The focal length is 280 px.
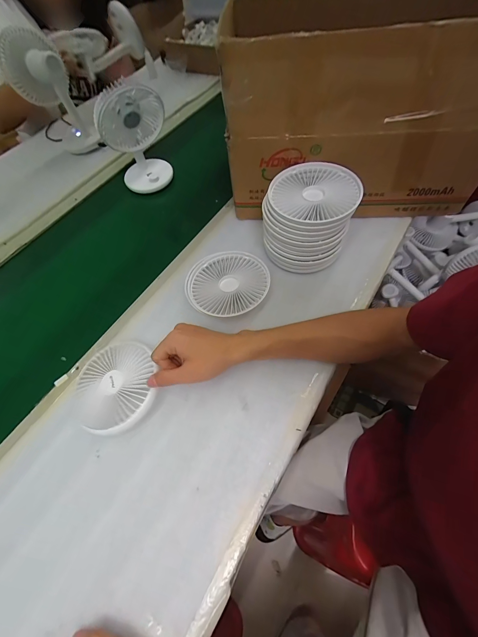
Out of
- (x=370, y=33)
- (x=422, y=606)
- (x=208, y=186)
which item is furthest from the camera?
(x=208, y=186)

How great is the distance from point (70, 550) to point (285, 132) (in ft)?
1.992

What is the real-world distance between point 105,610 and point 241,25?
909mm

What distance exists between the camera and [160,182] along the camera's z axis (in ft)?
2.129

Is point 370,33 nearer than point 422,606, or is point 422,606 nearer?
point 370,33

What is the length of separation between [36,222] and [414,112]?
725mm

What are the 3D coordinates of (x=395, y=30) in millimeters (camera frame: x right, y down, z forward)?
(180, -332, 328)

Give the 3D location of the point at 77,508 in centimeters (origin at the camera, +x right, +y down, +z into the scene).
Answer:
(-19.6, 23.1, 34.6)

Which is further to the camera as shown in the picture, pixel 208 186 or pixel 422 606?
pixel 208 186

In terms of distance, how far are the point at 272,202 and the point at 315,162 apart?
106 millimetres

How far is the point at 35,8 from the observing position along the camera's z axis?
2.705 feet

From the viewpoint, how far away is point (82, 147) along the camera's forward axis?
72.9cm

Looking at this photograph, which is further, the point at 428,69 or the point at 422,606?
the point at 422,606

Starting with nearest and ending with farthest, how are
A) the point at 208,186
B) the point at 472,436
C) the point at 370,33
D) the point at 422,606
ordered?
the point at 472,436, the point at 370,33, the point at 422,606, the point at 208,186

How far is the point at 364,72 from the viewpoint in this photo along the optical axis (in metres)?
0.364

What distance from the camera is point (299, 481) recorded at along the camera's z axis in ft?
1.599

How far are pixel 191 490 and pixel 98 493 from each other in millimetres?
116

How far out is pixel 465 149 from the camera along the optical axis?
1.381ft

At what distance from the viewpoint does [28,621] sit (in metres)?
0.294

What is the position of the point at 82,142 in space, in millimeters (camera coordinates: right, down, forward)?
(-401, -453, 732)

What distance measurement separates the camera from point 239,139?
435 millimetres

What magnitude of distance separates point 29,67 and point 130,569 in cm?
90.9

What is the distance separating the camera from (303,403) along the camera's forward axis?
0.382 meters
